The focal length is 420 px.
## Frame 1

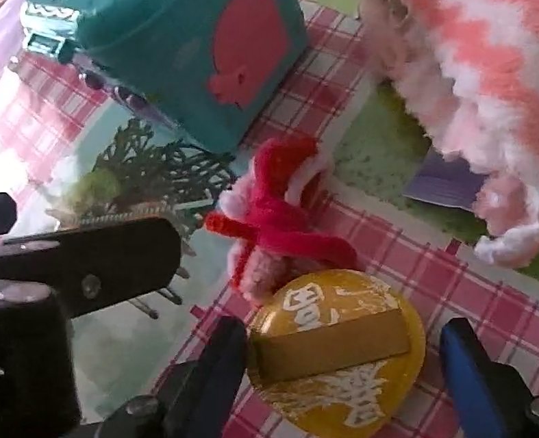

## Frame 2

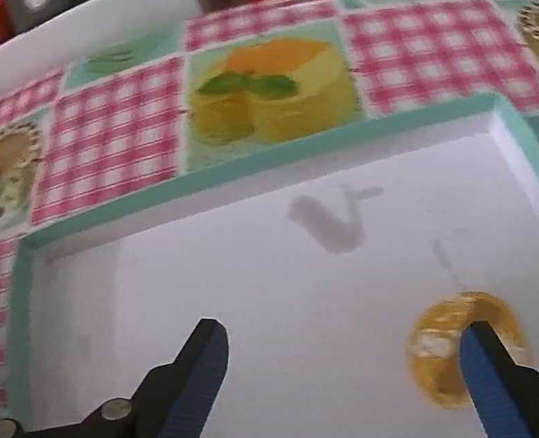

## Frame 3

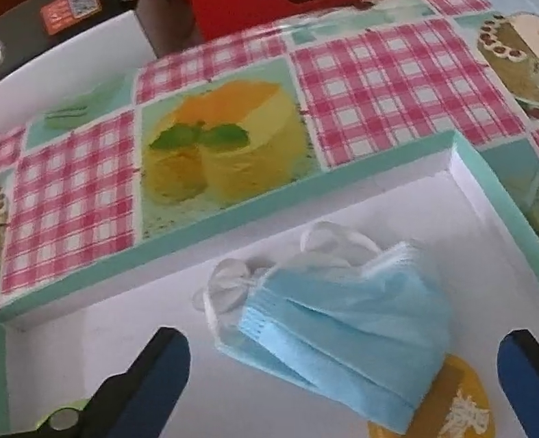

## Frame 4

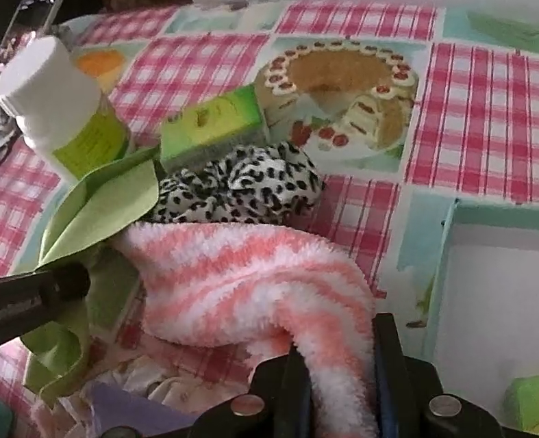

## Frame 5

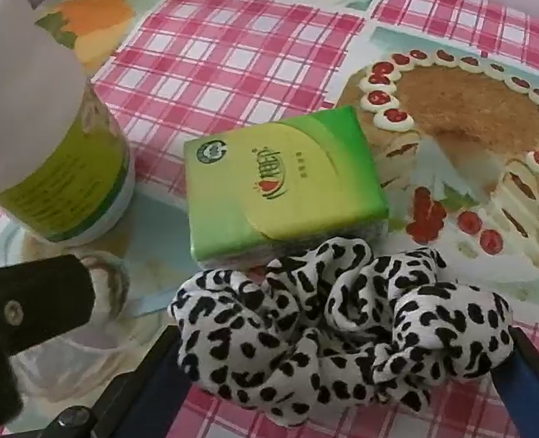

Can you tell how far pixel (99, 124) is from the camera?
0.139 m.
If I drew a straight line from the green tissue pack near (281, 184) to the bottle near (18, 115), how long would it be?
0.086 m.
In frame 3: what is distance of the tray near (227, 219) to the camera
0.210 m.
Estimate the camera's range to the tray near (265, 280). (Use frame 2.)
0.210 m.
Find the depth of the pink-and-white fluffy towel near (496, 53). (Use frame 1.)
0.082 m.
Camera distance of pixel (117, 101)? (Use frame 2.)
0.310 m.
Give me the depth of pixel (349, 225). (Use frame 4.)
0.211 m.
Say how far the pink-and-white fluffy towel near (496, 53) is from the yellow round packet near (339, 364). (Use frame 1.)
0.091 m.
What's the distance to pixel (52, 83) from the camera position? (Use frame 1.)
0.235 m.
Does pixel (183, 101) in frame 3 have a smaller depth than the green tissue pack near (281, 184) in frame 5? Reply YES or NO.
NO.
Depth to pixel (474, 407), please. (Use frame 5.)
0.114 m.
